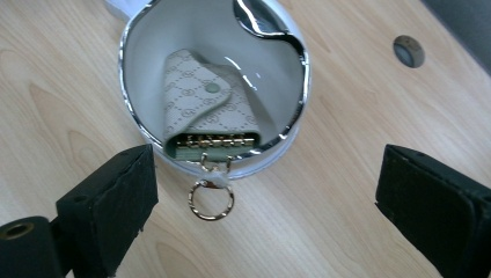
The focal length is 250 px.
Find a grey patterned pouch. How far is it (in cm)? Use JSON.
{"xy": [212, 127], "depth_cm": 15.6}
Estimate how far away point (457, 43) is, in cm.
35.5
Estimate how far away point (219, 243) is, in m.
0.22
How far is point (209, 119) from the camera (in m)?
0.16
